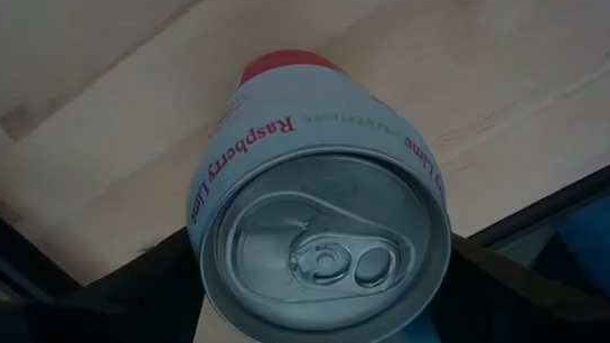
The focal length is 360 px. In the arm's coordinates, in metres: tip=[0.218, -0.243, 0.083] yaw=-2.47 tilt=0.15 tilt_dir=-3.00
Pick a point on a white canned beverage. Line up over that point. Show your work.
White canned beverage: at (318, 221)
Where the gripper would land: (315, 242)
Offset right in the picture ≈ -0.005 m
Offset up in the picture ≈ 0.022 m
Picture right, in the arm's axes = (cos(yaw), sin(yaw)) = (cos(-2.47), sin(-2.47)) = (-0.783, -0.622)
Picture up, in the arm's axes = (-sin(yaw), cos(yaw)) = (0.622, -0.783)
Move = offset right · picture right + offset up · picture up = -0.005 · (-0.783, -0.622) + 0.022 · (0.622, -0.783) = (0.018, -0.014) m
New position = tip + move = (0.218, -0.243) + (0.018, -0.014) = (0.236, -0.257) m
Distance to move = √(0.018² + (-0.014)²) = 0.023 m
Already lined up (within 0.02 m)? 0.023 ≥ 0.02, so no
